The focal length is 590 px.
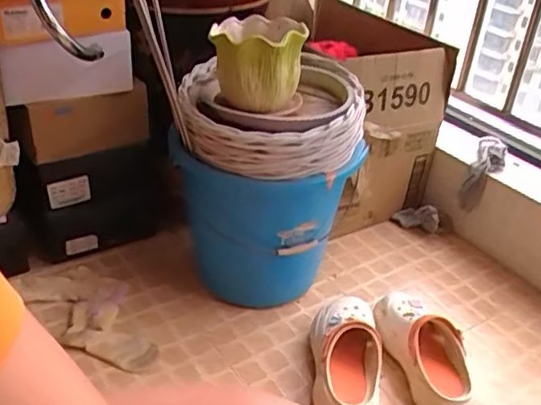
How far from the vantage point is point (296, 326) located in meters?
1.16

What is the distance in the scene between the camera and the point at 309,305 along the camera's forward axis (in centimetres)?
119.8

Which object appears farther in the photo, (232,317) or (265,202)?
(232,317)

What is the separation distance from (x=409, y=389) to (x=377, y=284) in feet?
0.87

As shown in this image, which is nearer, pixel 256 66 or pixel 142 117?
pixel 256 66

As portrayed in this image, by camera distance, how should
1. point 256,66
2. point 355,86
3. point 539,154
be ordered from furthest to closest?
point 539,154, point 355,86, point 256,66

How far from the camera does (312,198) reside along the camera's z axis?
1.03 m

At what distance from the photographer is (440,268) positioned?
133.9 cm

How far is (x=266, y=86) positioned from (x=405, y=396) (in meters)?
0.58

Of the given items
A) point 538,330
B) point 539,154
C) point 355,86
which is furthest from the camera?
point 539,154

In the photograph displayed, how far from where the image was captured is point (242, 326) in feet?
3.73

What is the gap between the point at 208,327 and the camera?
3.763 ft

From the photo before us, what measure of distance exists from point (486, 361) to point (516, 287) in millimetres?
241

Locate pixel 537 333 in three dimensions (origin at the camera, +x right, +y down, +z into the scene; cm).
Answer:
(52.5, 25.8, 118.1)

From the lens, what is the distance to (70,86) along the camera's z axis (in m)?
1.07

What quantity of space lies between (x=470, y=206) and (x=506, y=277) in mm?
173

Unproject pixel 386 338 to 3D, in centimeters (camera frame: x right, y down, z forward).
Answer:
(21.2, 24.7, 108.8)

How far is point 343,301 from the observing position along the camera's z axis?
1.12 metres

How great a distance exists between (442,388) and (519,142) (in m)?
0.60

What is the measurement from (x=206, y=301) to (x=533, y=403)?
2.024ft

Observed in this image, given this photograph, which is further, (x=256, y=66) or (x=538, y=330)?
(x=538, y=330)

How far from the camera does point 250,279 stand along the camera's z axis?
1.12 m

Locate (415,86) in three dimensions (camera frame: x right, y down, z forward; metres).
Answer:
(0.299, -0.240, 1.232)
